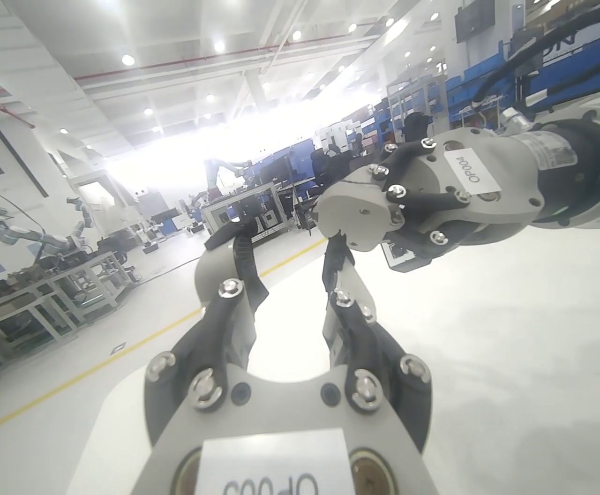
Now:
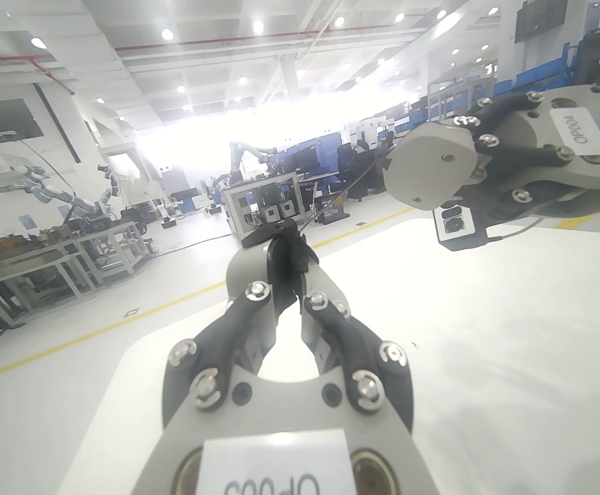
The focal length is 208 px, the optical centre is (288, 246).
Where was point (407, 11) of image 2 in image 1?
[358, 21]
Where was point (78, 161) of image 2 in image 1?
[46, 195]
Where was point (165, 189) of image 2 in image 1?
[142, 213]
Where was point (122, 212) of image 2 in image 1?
[98, 242]
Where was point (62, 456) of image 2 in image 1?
out of view
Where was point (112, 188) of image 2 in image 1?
[85, 219]
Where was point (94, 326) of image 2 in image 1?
[78, 368]
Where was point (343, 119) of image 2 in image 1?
[313, 125]
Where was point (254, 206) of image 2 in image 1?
[236, 220]
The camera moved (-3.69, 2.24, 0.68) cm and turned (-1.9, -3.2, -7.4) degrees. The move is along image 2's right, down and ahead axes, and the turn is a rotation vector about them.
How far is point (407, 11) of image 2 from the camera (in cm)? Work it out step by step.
Match in image 1: (358, 21)
Lens distortion: small
Without the rotation = (358, 21) rotated by (1.9, 3.2, 7.4) degrees = (405, 12)
Parallax in x = 405 - 407 = -2 px, too small to triangulate
Estimated depth ≈ 527.7 cm
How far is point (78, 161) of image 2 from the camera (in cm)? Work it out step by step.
Match in image 1: (46, 195)
Lens distortion: small
Without the rotation = (46, 195) rotated by (1.9, 3.2, 7.4) degrees = (78, 162)
Parallax in y = 162 - 161 = 1 px, too small to triangulate
Estimated depth ≈ 475.6 cm
